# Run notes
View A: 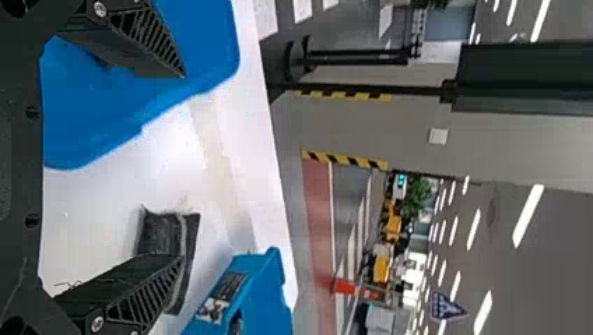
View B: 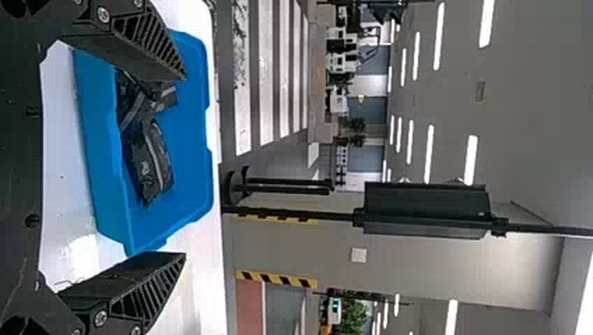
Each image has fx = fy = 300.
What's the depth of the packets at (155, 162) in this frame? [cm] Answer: 48 centimeters.
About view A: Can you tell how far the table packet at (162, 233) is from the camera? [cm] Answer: 35 centimeters.
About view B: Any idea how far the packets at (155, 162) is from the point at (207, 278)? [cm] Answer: 40 centimeters.
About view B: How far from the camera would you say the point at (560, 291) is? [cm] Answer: 231 centimeters.
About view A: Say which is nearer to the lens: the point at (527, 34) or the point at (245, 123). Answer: The point at (245, 123).
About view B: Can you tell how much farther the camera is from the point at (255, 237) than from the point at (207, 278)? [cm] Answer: 206 centimeters.
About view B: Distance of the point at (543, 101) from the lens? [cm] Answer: 266 centimeters.
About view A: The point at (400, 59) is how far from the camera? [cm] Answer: 217 centimeters.
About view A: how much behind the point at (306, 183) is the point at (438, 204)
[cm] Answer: 679 centimeters.
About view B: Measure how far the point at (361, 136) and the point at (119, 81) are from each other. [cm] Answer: 1104 centimeters.
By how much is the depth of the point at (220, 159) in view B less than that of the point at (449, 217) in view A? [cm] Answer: 632 centimeters.
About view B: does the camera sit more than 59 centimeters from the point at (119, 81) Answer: No.
